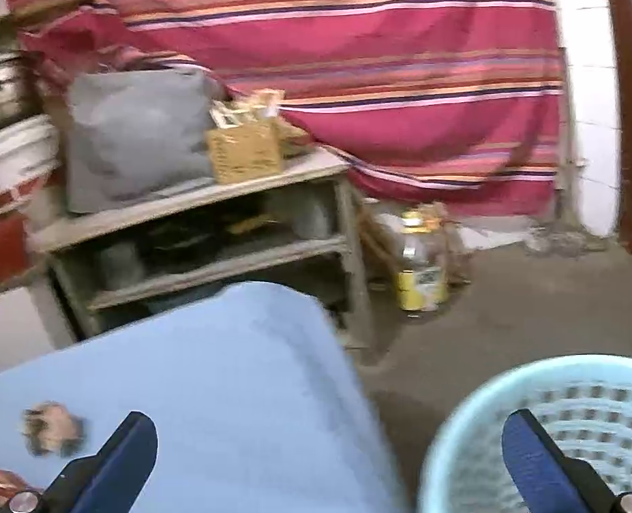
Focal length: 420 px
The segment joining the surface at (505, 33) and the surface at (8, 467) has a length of 168.5 cm.
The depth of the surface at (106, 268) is 103.7 cm.
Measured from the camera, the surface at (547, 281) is 134.5 cm away.
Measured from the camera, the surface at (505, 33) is 123.1 cm away.
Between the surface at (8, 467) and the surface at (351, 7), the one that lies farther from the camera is the surface at (351, 7).
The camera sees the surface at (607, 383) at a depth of 27.4 cm.
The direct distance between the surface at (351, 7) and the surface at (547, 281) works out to 113.8 cm.
